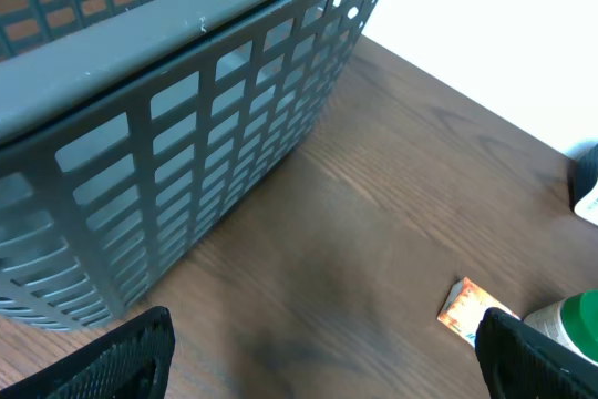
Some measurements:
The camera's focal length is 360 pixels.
fingers to the green-lidded jar forward along the gripper's pointing direction: 18 cm
measured fingertip distance to the orange packet: 32 cm
